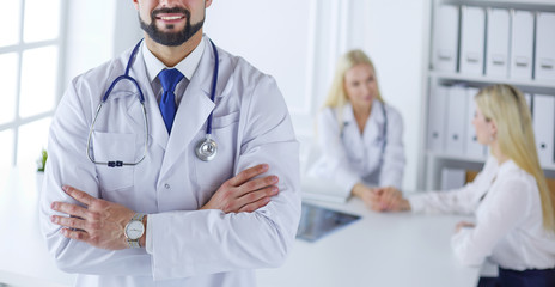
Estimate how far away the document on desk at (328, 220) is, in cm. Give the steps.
Edge pixels: (301, 204), (361, 218)
Actual size ≈ 20.2 cm
Apparent size = √((361 - 301)² + (218 - 204)²) = 62 px
Focal length ≈ 730 px
Depth = focal length · actual size / apparent size = 730 · 20.2 / 62 = 237.8 cm
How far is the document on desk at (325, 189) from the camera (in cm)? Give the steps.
Edge pixels: (301, 187), (350, 193)
Actual size ≈ 18.2 cm
Apparent size = √((350 - 301)² + (193 - 187)²) = 49 px
Depth = focal length · actual size / apparent size = 730 · 18.2 / 49 = 271.1 cm
